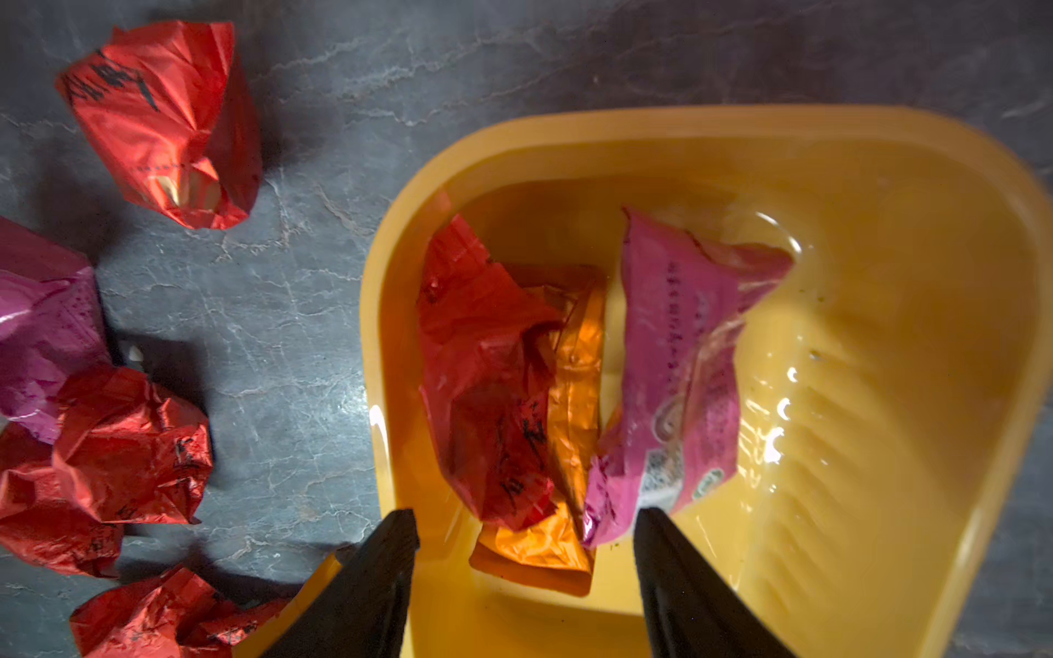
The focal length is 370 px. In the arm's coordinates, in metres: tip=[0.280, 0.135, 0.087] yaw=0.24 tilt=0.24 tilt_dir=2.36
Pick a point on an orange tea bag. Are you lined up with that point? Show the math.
Orange tea bag: at (539, 556)
Going straight down, the gripper lands at: (527, 503)
Error right in the picture ≈ 0.001 m
Error up in the picture ≈ -0.054 m
Picture right, in the arm's axes = (cos(yaw), sin(yaw)) = (cos(0.24), sin(0.24)) = (0.971, 0.238)
Picture up, in the arm's axes = (-sin(yaw), cos(yaw)) = (-0.238, 0.971)
Move = error right × picture right + error up × picture up = 0.001 × (0.971, 0.238) + (-0.054) × (-0.238, 0.971) = (0.014, -0.052) m
Goal = tip + move = (0.280, 0.135) + (0.014, -0.052) = (0.294, 0.083) m
Length of the move = √(0.014² + (-0.052)²) = 0.054 m
Lined up (within 0.02 m)? 0.054 ≥ 0.02, so no
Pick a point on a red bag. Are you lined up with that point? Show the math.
Red bag: at (159, 99)
Going straight down, the gripper lands at: (527, 503)
Error right in the picture ≈ -0.122 m
Error up in the picture ≈ 0.108 m
Picture right, in the arm's axes = (cos(yaw), sin(yaw)) = (cos(0.24), sin(0.24)) = (0.971, 0.238)
Picture up, in the arm's axes = (-sin(yaw), cos(yaw)) = (-0.238, 0.971)
Move = error right × picture right + error up × picture up = -0.122 × (0.971, 0.238) + 0.108 × (-0.238, 0.971) = (-0.144, 0.076) m
Goal = tip + move = (0.280, 0.135) + (-0.144, 0.076) = (0.136, 0.211) m
Length of the move = √((-0.144)² + 0.076²) = 0.163 m
Lined up (within 0.02 m)? 0.163 ≥ 0.02, so no
